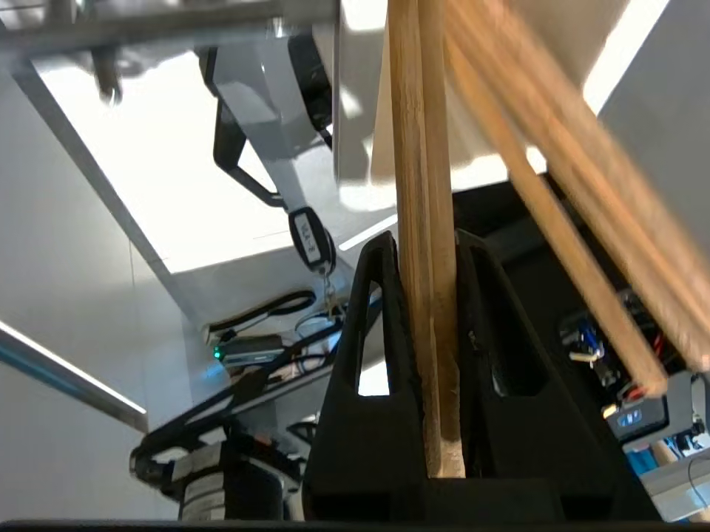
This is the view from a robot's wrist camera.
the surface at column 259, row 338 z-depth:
65.6 inches
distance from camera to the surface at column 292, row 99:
21.5 inches
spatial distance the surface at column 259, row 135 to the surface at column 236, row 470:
14.3 inches
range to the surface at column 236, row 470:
15.9 inches
